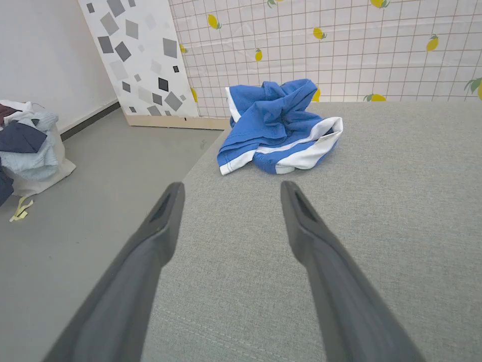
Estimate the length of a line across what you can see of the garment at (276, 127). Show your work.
Physical size: about 16.4 cm
Opposite edges: (231, 130), (342, 123)
Size in pixels = sqrt((342 - 231)^2 + (130 - 123)^2) = 111 px
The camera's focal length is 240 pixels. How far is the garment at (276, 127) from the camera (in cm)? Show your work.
Depth = focal length * physical size / size in pixels = 240 * 16.4 / 111 = 35.5 cm
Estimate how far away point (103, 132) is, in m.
1.672
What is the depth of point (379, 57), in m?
0.836
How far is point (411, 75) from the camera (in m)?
0.827
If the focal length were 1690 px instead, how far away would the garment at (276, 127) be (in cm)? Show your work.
Depth = focal length * physical size / size in pixels = 1690 * 16.4 / 111 = 249.7 cm
